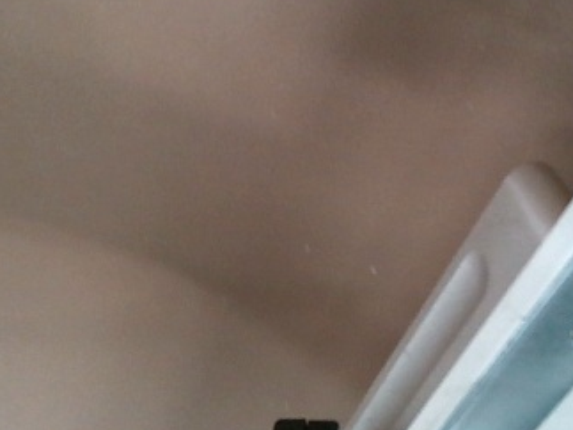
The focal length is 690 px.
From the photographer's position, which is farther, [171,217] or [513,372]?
[171,217]

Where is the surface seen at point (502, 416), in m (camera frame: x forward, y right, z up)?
(0.129, 0.042, -0.039)

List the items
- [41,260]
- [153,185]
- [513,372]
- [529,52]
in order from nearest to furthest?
1. [513,372]
2. [529,52]
3. [153,185]
4. [41,260]

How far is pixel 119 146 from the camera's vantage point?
212 mm

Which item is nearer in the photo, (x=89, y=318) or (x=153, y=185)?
(x=153, y=185)

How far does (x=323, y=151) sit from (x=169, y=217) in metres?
0.06

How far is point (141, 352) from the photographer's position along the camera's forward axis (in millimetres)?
256

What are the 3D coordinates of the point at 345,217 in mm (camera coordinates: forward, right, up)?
(212, 18, -1)

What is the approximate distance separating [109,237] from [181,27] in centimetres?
7.7

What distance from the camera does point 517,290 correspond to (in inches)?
4.70

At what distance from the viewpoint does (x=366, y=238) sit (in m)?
0.21

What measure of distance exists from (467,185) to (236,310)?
9.1 centimetres

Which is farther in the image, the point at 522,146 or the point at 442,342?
the point at 522,146

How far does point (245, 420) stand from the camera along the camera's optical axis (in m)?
0.27

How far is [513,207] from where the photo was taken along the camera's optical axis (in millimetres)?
151

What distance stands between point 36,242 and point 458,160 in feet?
0.46

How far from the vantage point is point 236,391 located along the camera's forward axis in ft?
0.85

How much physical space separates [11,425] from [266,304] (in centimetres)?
12.9

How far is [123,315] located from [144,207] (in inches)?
1.86

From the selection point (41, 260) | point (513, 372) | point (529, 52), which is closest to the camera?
point (513, 372)

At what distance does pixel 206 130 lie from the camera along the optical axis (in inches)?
8.03

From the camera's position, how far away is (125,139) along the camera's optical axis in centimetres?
21.0

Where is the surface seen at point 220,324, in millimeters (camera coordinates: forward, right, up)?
(243, -22, -38)
